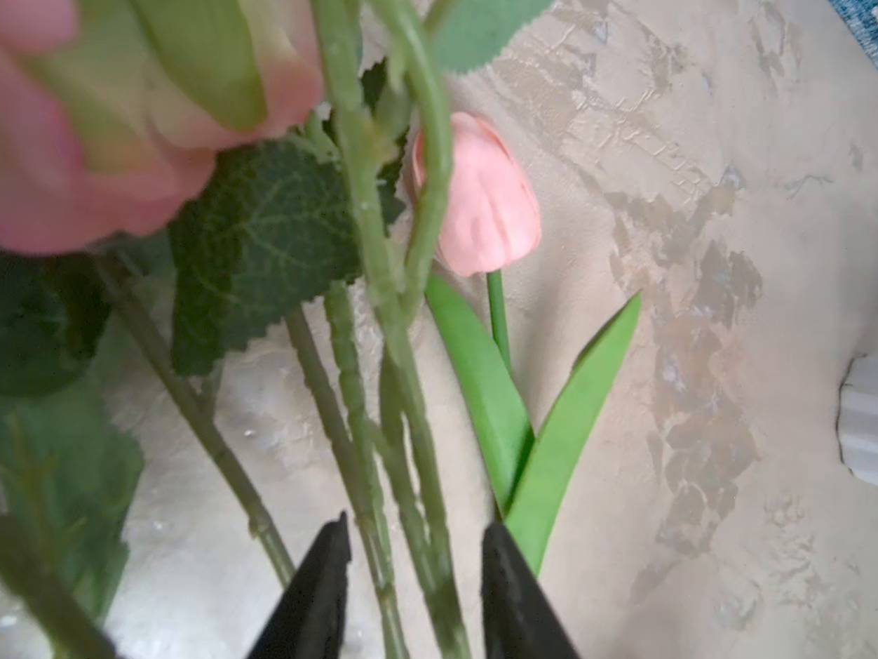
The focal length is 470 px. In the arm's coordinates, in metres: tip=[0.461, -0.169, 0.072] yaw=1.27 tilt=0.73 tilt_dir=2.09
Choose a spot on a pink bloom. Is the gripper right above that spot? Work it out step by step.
Pink bloom: pixel (492, 222)
Spot straight below the gripper: (334, 478)
Gap right in the image: about 0.031 m
Gap up in the image: about 0.067 m
Image right, in the arm's axes = (cos(yaw), sin(yaw)) = (cos(1.27), sin(1.27)) = (0.296, 0.955)
Image up, in the arm's axes = (-sin(yaw), cos(yaw)) = (-0.955, 0.296)
Move = gap right * image right + gap up * image up = 0.031 * (0.296, 0.955) + 0.067 * (-0.955, 0.296) = (-0.055, 0.049) m
New position = tip + move = (0.461, -0.169) + (-0.055, 0.049) = (0.406, -0.120) m
Distance to move = sqrt((-0.055)^2 + 0.049^2) = 0.074 m
Lined up (within 0.02 m)? 0.074 >= 0.02, so no
